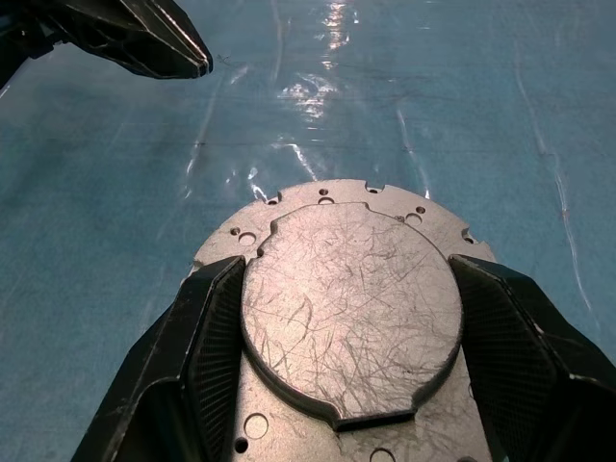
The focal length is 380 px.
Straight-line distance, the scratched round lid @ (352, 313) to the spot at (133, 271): 3.8 inches.
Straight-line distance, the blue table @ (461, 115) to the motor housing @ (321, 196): 4.6 inches.
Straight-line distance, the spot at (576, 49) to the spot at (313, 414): 10.4 inches.
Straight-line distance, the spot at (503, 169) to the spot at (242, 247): 5.2 inches.
